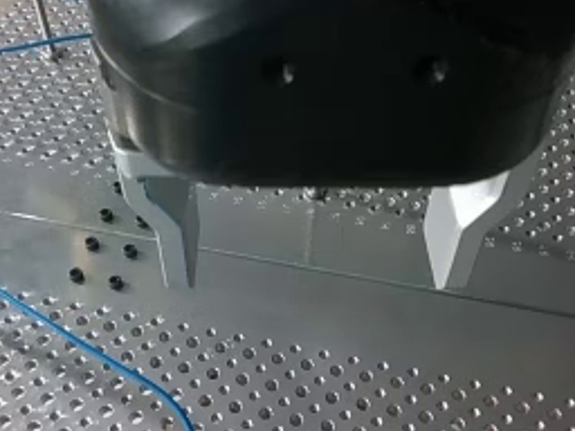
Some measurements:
The estimated depth of point (221, 355) from the camera is 46.0cm.
Looking at point (371, 241) and point (360, 396), the one further back is point (371, 241).
Point (81, 176) appears at a camera distance of 56.2cm.
Point (88, 84) appears at a camera distance of 63.5cm.
